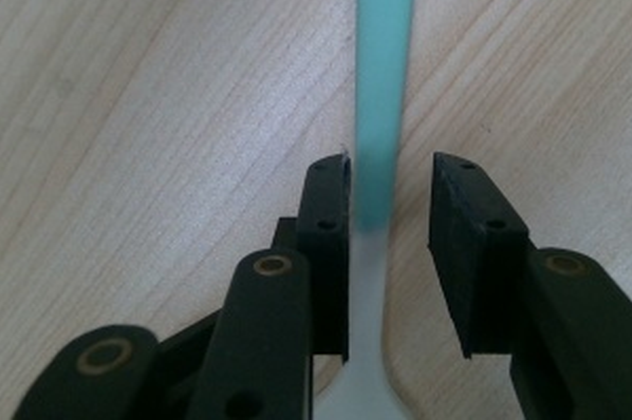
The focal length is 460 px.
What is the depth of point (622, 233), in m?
0.119
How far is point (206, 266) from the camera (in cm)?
13.0
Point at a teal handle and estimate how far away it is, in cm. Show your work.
Position in the image: (375, 89)
Edge pixels: (357, 69), (405, 72)
Apparent span = √((405 − 357)² + (72 − 69)²) = 48 px
Real span ≈ 1.2 cm
Depth = focal length × real span / apparent span = 460 × 1.2 / 48 = 11.5 cm
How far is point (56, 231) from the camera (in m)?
0.133
